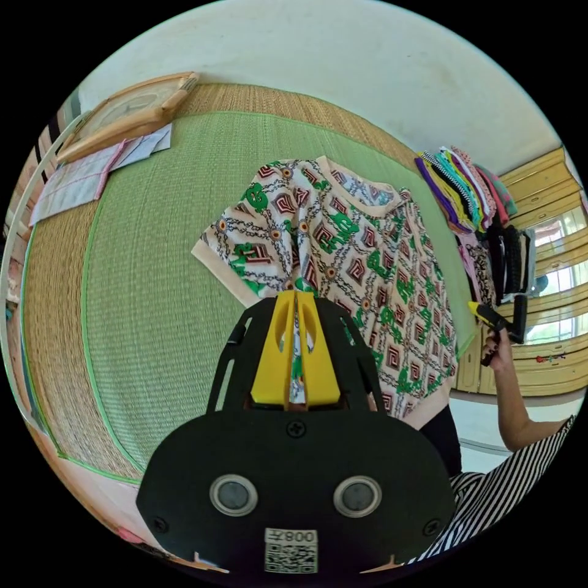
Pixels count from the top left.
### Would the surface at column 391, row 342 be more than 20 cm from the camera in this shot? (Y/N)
Y

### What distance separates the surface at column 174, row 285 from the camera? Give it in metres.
0.256 m

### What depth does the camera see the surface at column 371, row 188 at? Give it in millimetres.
460 mm

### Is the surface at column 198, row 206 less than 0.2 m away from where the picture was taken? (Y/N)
N

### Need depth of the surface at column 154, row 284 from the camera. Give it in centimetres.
24.2 cm

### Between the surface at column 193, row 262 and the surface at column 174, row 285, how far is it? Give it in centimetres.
5.3 cm

